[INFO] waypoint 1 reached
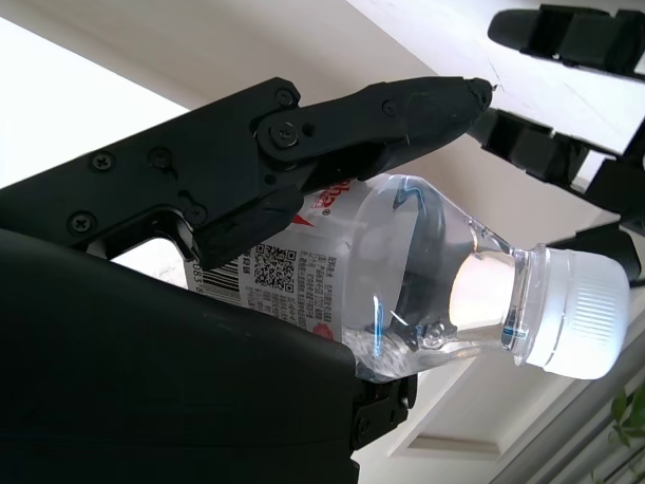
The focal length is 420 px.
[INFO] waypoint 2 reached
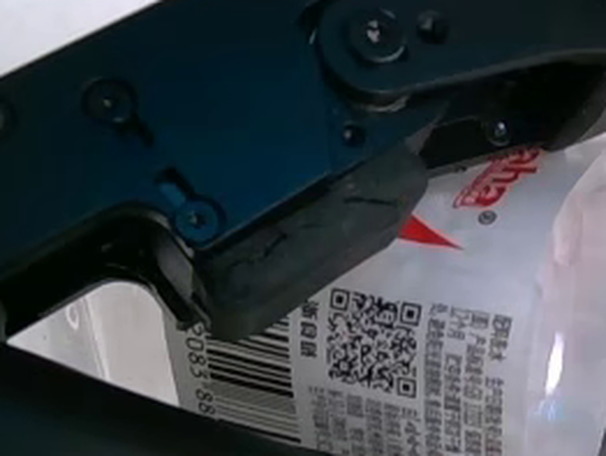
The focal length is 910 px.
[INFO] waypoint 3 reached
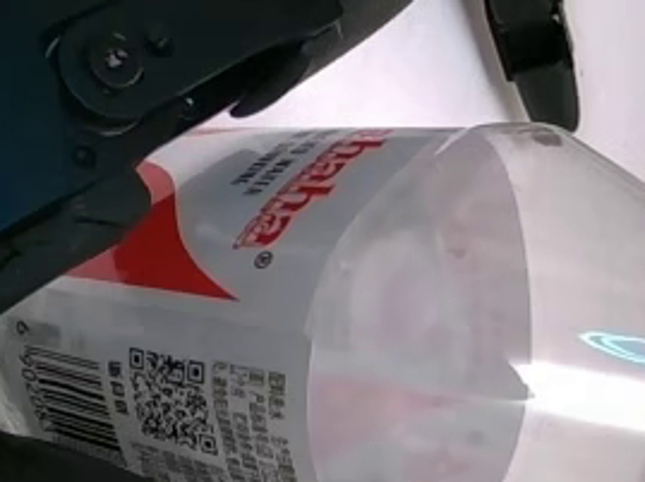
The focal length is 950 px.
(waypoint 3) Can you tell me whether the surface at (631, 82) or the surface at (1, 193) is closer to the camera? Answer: the surface at (1, 193)
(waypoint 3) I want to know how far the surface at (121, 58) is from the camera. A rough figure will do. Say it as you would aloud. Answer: eight centimetres
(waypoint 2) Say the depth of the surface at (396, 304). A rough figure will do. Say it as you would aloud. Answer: ten centimetres
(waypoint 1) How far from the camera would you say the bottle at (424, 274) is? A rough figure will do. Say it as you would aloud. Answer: ten centimetres
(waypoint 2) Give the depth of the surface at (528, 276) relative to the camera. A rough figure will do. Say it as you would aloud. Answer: nine centimetres
